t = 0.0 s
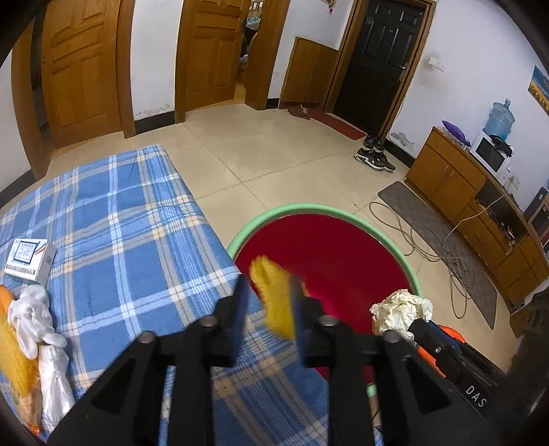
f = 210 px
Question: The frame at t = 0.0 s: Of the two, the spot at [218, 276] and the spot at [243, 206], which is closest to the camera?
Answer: The spot at [218, 276]

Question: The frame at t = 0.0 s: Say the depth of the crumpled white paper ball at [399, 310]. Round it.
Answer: 14 cm

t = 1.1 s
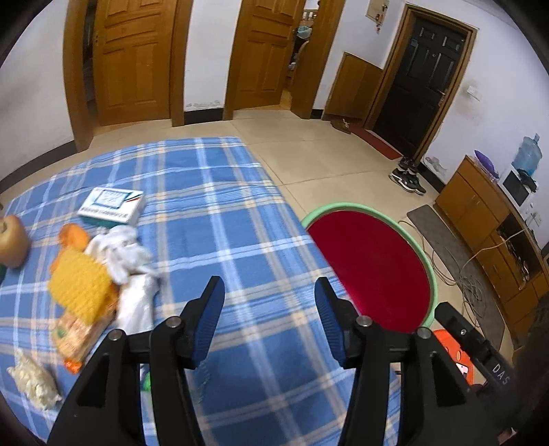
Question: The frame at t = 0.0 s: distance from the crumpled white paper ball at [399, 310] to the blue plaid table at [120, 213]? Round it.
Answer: 29 cm

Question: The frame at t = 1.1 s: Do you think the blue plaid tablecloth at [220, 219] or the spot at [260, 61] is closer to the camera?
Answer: The blue plaid tablecloth at [220, 219]

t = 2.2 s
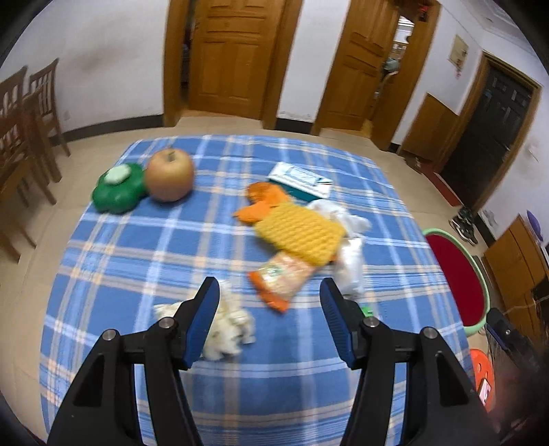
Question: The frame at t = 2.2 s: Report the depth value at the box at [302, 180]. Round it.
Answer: 30 cm

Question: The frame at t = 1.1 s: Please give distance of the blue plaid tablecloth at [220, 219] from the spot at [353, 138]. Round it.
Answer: 225 cm

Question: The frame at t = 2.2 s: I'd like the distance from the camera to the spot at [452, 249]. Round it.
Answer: 36 cm

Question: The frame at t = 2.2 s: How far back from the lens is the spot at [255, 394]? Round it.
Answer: 13 cm

